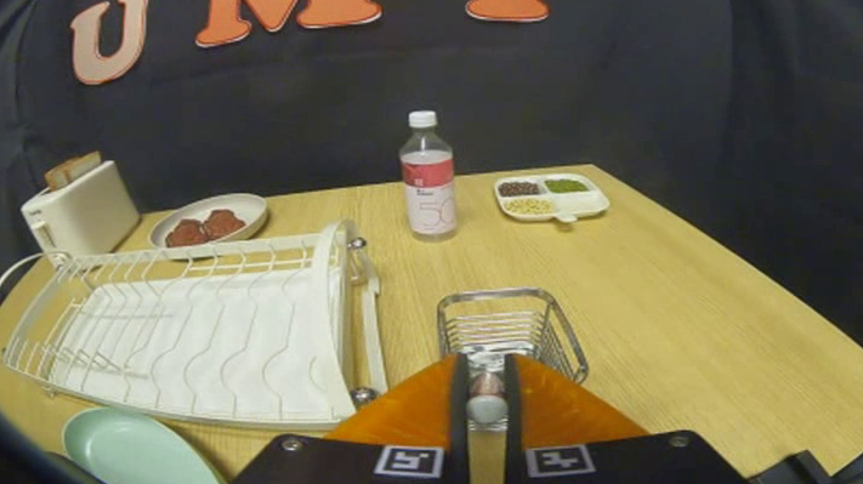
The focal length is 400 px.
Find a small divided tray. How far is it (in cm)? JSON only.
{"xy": [550, 197], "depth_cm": 55.7}
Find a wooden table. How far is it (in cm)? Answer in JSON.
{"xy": [696, 305], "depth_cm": 35.8}
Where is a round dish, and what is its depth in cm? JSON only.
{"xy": [211, 220], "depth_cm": 52.9}
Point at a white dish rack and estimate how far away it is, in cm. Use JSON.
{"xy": [197, 325], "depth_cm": 32.4}
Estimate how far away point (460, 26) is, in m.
0.608
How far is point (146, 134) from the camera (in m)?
0.571
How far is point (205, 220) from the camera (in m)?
0.530
